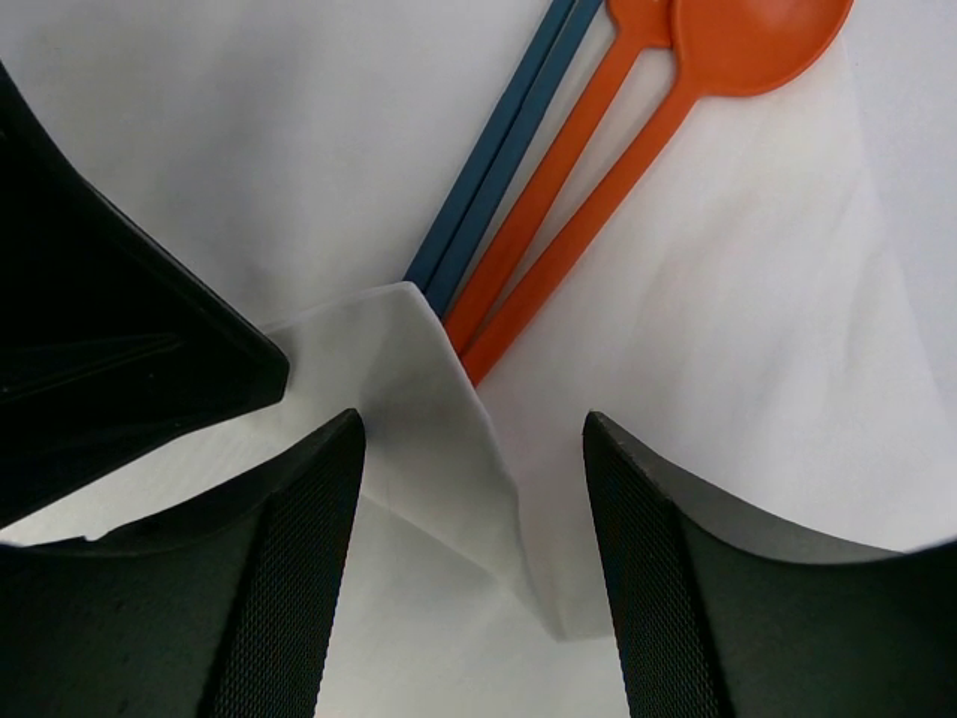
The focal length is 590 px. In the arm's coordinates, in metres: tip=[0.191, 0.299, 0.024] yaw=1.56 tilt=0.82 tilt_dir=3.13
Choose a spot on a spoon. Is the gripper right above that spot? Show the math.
Spoon: at (739, 48)
Where the gripper would land: (470, 424)
Offset right in the picture ~ 0.067 m
Offset up in the picture ~ 0.096 m
Picture right, in the arm's axes = (cos(yaw), sin(yaw)) = (cos(1.56), sin(1.56)) = (0.011, 1.000)
Picture up, in the arm's axes = (-sin(yaw), cos(yaw)) = (-1.000, 0.011)
Move = offset right * picture right + offset up * picture up = 0.067 * (0.011, 1.000) + 0.096 * (-1.000, 0.011) = (-0.095, 0.068) m
Goal = tip + move = (0.191, 0.299) + (-0.095, 0.068) = (0.096, 0.367) m
Distance to move = sqrt((-0.095)**2 + 0.068**2) = 0.117 m
Lined up (within 0.02 m)? 0.117 >= 0.02, so no
